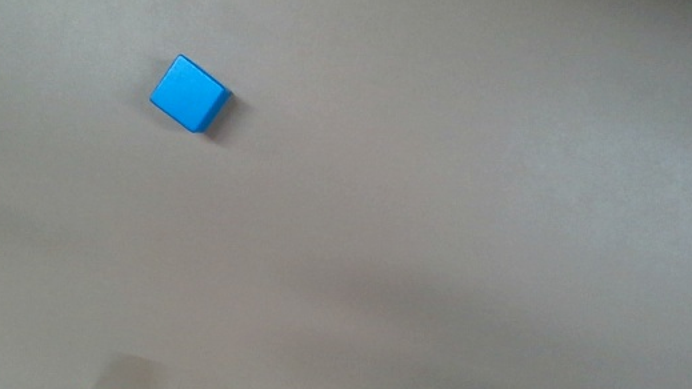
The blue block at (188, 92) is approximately 5.4 centimetres in width.
